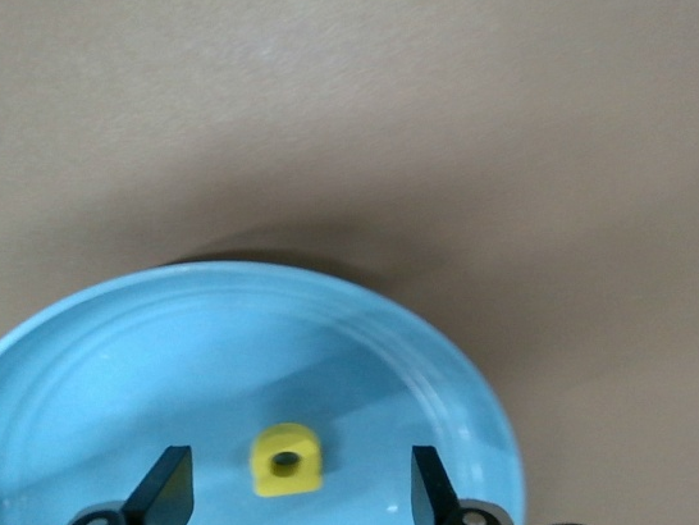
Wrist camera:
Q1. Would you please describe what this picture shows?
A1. A small yellow piece with a hole in it sits on a round blue plate, with two dark gripper fingers at the bottom edge of the view.

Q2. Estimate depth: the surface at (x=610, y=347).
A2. 18.9 centimeters

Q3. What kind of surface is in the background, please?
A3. A plain, brownish-beige surface

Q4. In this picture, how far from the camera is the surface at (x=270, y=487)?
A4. 17.0 centimeters

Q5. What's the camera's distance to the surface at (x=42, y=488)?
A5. 16.6 centimeters

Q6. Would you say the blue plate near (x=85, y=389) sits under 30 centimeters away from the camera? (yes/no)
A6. yes

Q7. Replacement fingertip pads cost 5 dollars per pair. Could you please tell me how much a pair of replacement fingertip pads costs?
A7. A pair costs 5 dollars.

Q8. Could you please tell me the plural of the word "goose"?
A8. The plural of "goose" is "geese".

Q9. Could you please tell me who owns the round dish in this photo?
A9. I'm sorry, but the photo doesn't show who owns it.

